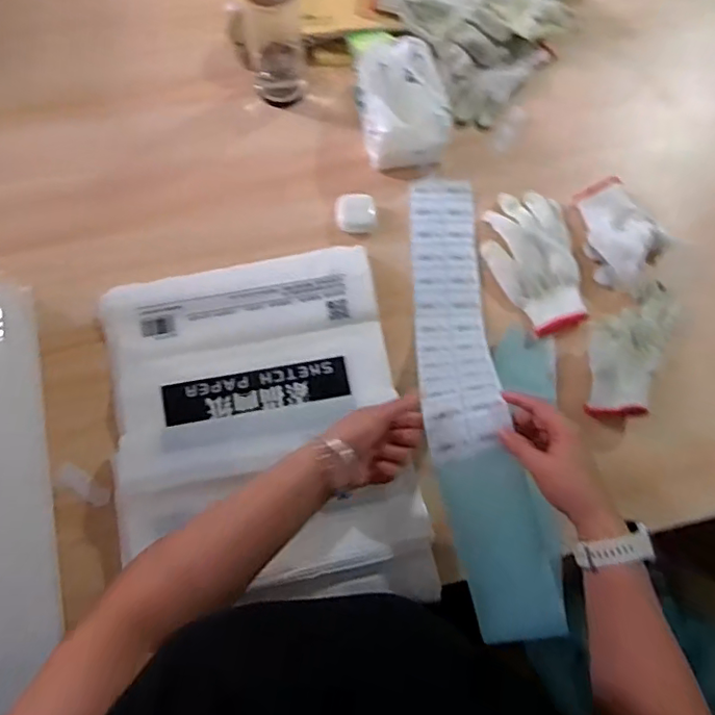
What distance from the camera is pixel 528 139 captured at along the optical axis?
2.588 feet

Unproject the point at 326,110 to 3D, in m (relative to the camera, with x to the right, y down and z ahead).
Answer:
(-0.042, -0.332, 0.784)

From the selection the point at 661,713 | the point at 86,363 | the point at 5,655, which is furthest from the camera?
the point at 86,363

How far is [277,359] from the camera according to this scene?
65.9 centimetres

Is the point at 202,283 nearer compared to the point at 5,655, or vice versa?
the point at 5,655

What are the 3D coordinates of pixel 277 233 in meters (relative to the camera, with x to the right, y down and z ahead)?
(-0.099, -0.153, 0.720)

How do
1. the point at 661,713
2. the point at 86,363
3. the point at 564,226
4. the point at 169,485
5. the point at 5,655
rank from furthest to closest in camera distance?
1. the point at 564,226
2. the point at 86,363
3. the point at 169,485
4. the point at 5,655
5. the point at 661,713

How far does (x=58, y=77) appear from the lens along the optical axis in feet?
2.557

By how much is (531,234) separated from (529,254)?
2.4 centimetres

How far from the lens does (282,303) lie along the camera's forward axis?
67.1cm

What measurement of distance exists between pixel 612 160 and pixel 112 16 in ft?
2.314

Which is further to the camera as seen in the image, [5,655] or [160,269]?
[160,269]

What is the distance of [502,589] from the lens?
0.557m

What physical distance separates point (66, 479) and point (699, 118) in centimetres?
94.0

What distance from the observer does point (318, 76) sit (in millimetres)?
789

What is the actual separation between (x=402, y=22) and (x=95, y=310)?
1.767 feet

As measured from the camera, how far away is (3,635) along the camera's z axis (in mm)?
503

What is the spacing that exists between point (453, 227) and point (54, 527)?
56.3 centimetres

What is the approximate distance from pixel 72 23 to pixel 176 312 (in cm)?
45.4

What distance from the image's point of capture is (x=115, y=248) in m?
0.708

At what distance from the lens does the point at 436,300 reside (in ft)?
2.319

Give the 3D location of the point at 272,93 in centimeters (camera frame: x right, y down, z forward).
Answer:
(-11.2, -34.6, 76.3)

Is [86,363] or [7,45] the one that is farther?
[7,45]
